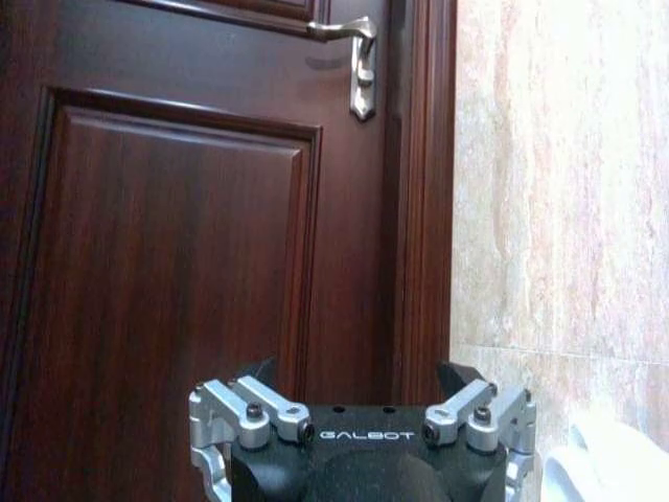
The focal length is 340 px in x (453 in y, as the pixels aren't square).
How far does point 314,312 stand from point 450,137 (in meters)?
0.29

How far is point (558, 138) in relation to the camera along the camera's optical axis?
546 millimetres

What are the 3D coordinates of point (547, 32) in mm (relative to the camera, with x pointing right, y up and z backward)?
(338, 274, -563)

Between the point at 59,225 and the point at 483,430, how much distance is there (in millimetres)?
629

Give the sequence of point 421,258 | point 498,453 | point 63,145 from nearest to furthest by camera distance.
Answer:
point 498,453 → point 421,258 → point 63,145

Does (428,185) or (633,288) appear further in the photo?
(633,288)

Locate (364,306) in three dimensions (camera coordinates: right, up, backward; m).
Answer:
(0.037, -0.067, -0.574)

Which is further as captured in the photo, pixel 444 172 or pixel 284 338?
pixel 284 338

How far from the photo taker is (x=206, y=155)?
0.56m

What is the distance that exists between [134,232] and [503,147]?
1.923 ft

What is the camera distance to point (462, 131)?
0.52 metres

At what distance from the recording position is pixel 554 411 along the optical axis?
0.50m

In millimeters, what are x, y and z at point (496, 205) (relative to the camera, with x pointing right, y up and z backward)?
(234, 55, -518)

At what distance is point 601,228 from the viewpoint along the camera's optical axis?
0.54 m

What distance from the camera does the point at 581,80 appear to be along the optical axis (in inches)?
22.17

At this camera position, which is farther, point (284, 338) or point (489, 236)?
point (284, 338)

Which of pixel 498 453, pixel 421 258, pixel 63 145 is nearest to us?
pixel 498 453

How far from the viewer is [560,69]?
0.56 metres

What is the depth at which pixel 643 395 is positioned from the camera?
52.0 cm

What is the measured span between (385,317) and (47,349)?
1.658 feet

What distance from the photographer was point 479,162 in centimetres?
52.1

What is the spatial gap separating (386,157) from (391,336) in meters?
0.23

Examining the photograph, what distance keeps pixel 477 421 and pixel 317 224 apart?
46.8 cm
